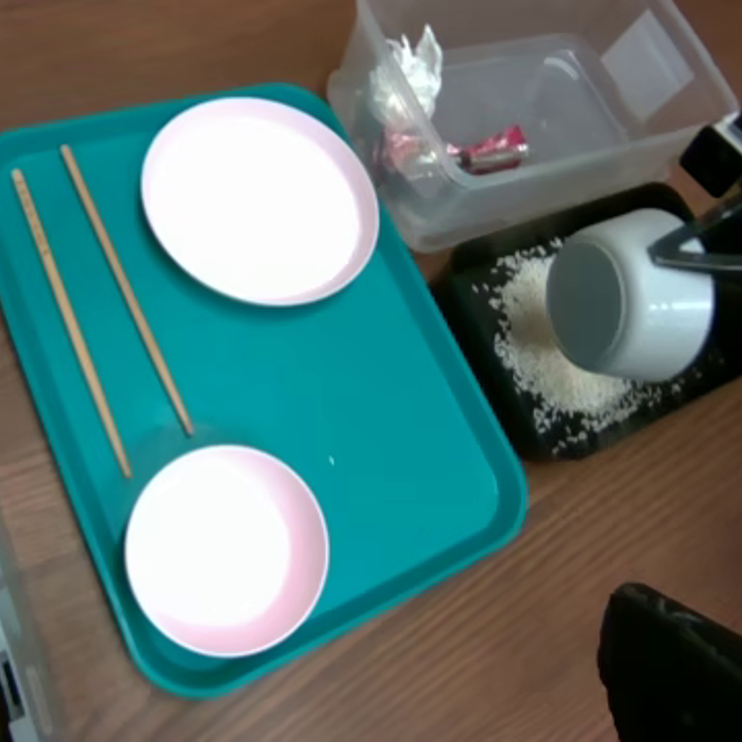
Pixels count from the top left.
- Please work out how wide the round white plate @ x=256, y=188 is.
- 0.186 m or so.
- Distance of the black tray @ x=738, y=349 relative to the round white plate @ x=256, y=188?
- Looks like 0.440 m.
